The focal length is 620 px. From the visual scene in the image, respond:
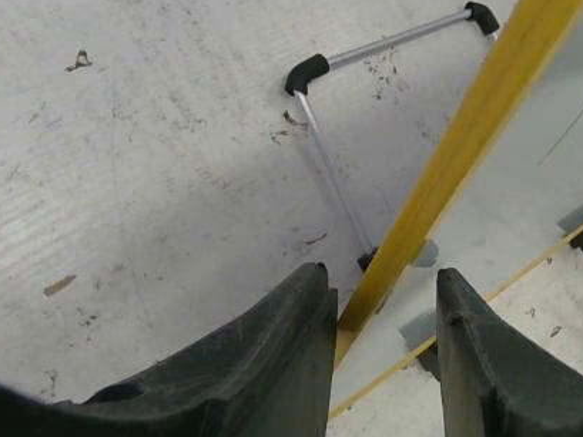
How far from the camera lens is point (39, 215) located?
10.15 inches

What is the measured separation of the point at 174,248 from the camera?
276mm

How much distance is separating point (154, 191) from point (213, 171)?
0.089 feet

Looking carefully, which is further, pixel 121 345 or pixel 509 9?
pixel 509 9

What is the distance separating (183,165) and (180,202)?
1.7 cm

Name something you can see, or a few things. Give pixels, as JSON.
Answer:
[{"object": "wire stand", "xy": [387, 41]}]

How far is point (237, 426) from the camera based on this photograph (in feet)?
0.232

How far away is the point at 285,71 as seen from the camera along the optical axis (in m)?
0.309

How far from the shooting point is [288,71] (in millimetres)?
310

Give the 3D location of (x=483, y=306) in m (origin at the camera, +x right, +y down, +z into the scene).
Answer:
(0.035, 0.016, 0.107)

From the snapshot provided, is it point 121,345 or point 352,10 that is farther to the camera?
point 352,10

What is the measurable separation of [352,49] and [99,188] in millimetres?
147

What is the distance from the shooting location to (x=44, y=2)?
0.883 feet

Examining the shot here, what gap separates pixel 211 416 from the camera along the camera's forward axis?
0.065 meters

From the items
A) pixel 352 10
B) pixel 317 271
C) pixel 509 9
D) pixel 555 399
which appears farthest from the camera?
pixel 509 9

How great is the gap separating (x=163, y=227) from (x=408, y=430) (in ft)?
0.525

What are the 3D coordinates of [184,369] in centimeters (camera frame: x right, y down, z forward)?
(-1.4, 2.0, 8.7)

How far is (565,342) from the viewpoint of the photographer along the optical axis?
36.7cm
